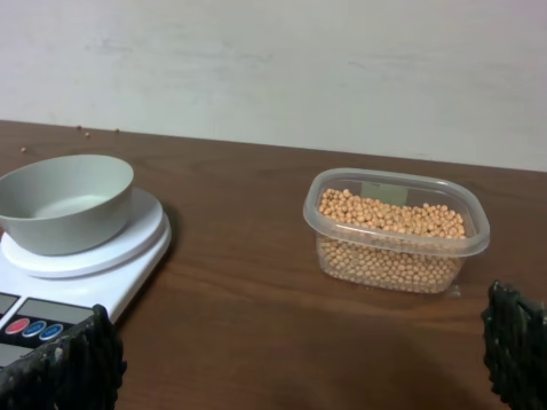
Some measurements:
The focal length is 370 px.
From the camera's view, the white scale seen at (22, 294) is located, with respect to the hand, on the left.
Vertical direction in the photo, the white scale seen at (22, 294) to the bowl seen at (57, 203): up.
